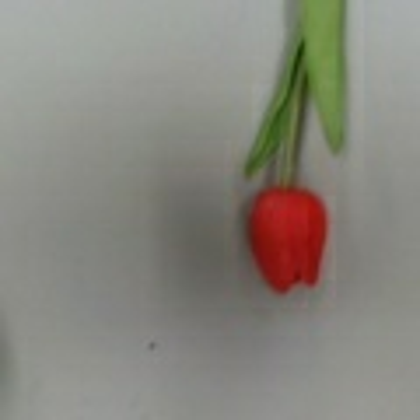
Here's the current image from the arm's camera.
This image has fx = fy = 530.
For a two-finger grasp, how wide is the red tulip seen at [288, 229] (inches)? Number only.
1.2

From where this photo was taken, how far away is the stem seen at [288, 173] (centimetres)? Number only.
23.1

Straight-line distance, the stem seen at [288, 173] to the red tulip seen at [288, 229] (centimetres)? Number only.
2.6

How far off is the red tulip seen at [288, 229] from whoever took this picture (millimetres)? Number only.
220

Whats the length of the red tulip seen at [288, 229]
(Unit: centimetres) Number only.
4.2

